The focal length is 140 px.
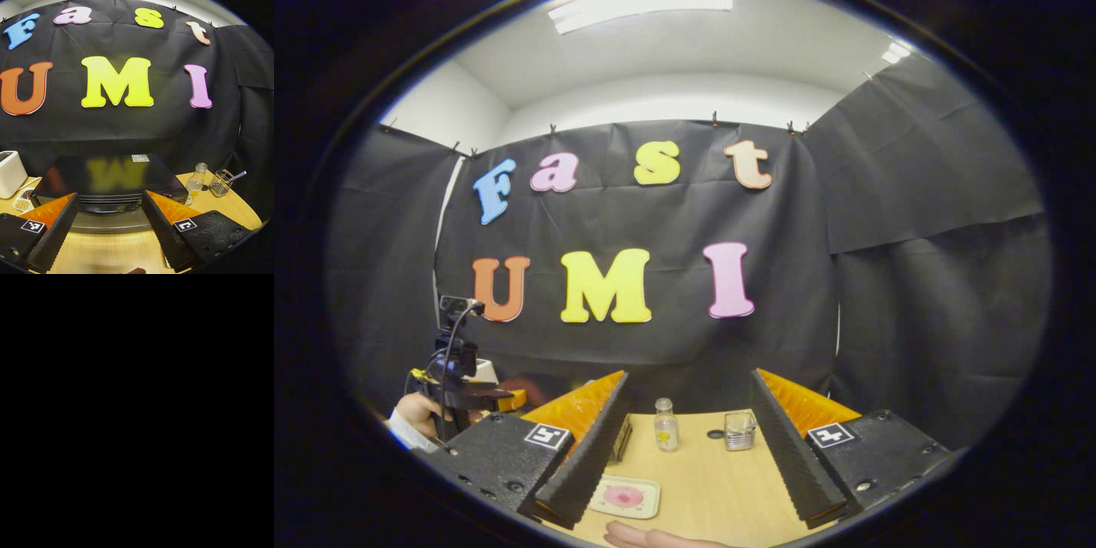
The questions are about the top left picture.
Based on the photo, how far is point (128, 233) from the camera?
27.9 cm

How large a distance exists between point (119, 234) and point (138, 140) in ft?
1.477

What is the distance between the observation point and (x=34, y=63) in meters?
0.384

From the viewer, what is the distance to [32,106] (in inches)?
17.50

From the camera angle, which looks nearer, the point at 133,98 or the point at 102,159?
the point at 102,159

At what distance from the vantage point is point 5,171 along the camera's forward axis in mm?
279

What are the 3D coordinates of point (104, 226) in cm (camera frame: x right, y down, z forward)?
(-6.5, 24.8, 24.8)

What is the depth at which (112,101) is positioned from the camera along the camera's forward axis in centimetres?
55.4

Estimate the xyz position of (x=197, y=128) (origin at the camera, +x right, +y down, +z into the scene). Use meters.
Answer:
(0.332, -0.048, 0.673)

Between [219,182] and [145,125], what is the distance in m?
0.456

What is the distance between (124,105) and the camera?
0.568 metres

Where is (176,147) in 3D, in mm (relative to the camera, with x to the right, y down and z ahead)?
(208, 60, 672)

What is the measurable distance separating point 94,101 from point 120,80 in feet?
0.542

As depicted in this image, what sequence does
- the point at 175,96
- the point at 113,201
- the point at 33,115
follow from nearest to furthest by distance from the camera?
the point at 113,201 < the point at 33,115 < the point at 175,96

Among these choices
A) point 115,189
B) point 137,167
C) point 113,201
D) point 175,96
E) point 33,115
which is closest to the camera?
point 113,201

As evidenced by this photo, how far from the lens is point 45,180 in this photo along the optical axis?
222 mm

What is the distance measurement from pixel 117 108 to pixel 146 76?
0.726ft

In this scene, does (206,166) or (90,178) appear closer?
(90,178)

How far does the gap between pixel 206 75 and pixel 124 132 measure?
0.596 meters

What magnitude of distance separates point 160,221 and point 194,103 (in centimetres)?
66.7

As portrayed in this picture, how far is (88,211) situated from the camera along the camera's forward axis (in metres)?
0.180

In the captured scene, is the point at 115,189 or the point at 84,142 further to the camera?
the point at 84,142

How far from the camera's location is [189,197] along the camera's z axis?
369 mm
